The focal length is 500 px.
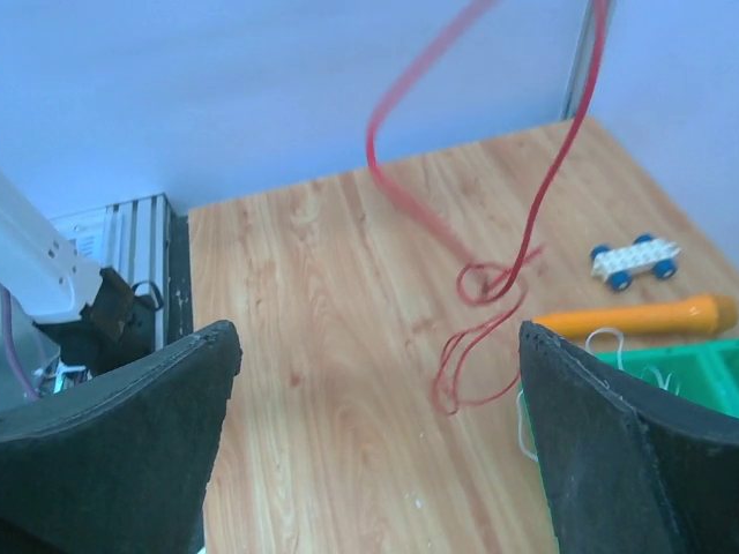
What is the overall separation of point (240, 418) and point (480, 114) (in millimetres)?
622

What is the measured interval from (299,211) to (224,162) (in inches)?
5.93

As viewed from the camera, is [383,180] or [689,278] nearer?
[689,278]

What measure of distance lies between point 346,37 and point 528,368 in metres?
0.674

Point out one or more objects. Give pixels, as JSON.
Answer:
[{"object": "red cable", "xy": [483, 283]}]

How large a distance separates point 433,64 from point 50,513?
0.788m

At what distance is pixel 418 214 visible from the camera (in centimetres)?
74.3

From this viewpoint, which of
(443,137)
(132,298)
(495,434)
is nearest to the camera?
(495,434)

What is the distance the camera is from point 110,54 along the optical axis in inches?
25.40

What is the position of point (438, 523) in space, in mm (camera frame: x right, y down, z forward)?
(68, 241, 481)

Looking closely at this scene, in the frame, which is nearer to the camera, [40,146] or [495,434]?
[495,434]

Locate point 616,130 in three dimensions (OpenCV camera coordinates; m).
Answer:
(0.413, -0.244, 0.802)

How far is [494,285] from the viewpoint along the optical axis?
0.649 meters

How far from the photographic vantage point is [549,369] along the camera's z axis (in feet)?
0.376

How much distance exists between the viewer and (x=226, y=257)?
727 millimetres

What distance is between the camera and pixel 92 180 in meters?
0.774

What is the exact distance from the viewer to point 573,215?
0.713 metres

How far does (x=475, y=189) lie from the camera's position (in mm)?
765
